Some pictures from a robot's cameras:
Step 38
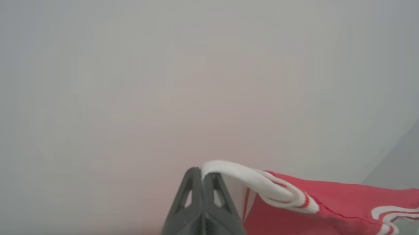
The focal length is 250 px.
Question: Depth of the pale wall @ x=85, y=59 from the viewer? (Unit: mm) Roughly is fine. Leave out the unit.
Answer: 251

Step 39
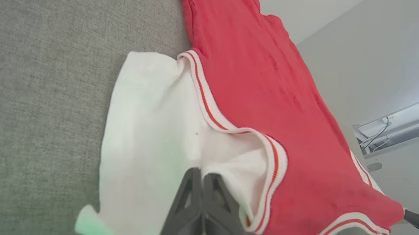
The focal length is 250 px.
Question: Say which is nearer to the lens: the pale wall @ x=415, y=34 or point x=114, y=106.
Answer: point x=114, y=106

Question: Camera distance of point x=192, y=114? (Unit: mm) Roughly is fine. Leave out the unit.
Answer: 162

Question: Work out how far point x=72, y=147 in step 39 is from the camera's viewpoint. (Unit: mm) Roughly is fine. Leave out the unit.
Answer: 126

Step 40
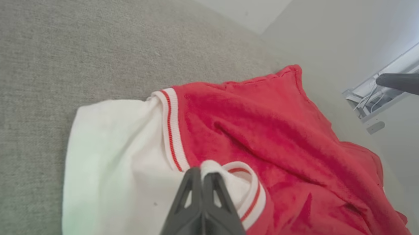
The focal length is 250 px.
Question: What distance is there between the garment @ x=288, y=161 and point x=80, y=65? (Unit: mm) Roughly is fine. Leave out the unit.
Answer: 187

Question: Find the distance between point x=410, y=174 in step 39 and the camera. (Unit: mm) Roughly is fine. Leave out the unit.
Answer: 1147

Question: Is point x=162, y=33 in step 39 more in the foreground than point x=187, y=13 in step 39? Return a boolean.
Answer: true

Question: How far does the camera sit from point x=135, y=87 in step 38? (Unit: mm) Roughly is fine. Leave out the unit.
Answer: 280

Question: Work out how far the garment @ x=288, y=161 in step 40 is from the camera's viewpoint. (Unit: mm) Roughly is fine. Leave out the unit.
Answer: 230

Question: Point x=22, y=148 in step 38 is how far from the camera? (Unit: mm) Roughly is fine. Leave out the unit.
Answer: 263

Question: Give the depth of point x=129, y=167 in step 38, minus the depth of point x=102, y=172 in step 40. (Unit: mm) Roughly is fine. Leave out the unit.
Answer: 189

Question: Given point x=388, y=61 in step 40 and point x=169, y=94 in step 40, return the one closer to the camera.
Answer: point x=169, y=94 in step 40

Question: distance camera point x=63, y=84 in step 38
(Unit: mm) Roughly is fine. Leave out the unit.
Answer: 253

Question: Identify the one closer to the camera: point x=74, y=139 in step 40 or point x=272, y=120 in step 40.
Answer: point x=74, y=139 in step 40

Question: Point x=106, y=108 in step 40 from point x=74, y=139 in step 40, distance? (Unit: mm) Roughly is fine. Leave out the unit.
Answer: 27

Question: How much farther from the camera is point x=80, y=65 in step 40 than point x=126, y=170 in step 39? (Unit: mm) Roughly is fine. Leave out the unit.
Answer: 30

